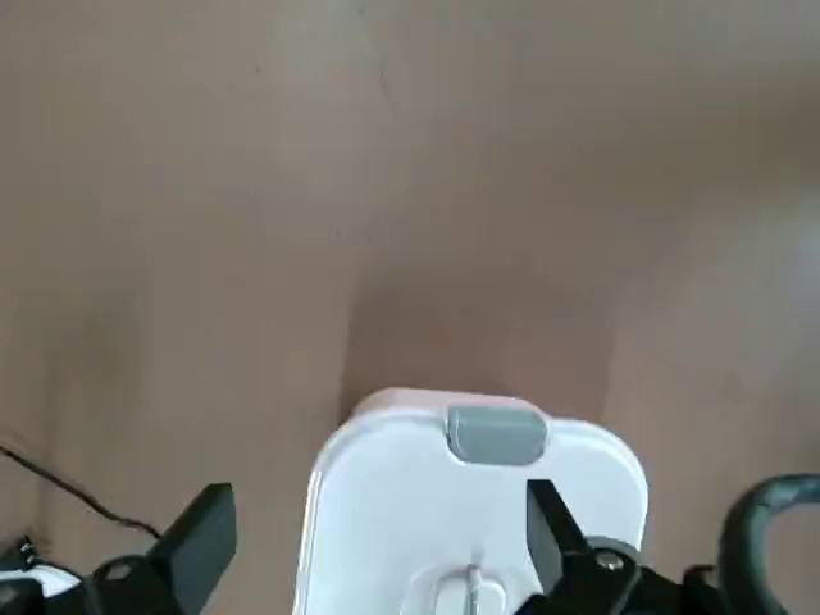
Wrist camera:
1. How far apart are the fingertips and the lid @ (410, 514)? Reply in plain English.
Distance from the fingertips to the lid @ (410, 514): 7.2 in.
